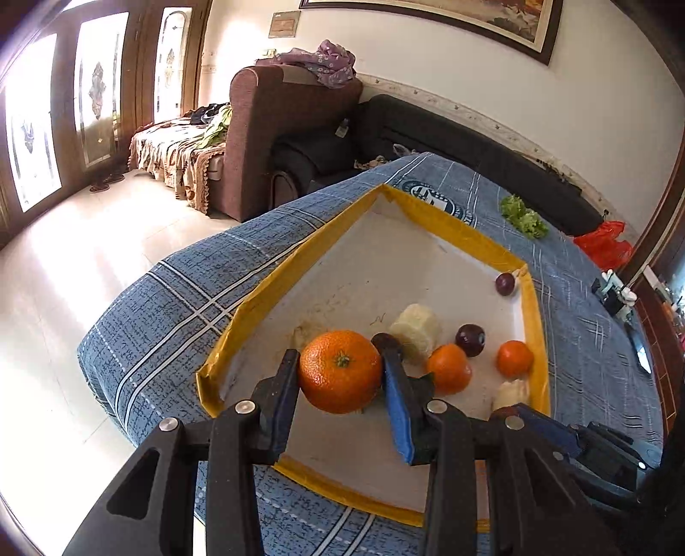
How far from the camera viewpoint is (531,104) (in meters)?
1.013

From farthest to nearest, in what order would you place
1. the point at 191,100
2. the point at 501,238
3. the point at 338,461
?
1. the point at 191,100
2. the point at 501,238
3. the point at 338,461

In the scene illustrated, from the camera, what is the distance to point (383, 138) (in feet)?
4.638

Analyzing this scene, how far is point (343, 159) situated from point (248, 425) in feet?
4.821

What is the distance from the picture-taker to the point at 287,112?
3.599 feet

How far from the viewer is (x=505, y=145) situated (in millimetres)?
1266

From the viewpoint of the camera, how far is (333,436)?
0.456 ft

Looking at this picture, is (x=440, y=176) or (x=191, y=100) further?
(x=191, y=100)

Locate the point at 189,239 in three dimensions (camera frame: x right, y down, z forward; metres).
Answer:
(-0.849, -0.268, 1.276)

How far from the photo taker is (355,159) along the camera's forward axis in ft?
4.714

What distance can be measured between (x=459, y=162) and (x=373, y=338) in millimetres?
1512

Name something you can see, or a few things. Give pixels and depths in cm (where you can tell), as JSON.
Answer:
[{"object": "red bag", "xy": [606, 243]}, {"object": "dark sofa", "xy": [470, 144], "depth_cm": 124.2}, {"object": "brown sofa", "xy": [273, 128], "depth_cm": 111.6}]

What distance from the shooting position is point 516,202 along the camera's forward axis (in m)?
0.514

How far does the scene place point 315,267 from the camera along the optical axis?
0.227 m

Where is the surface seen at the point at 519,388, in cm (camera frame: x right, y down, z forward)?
(13.9, 7.9, 16.1)

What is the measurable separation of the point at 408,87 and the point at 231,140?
1208mm

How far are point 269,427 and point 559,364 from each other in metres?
0.338

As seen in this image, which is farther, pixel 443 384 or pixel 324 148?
pixel 324 148
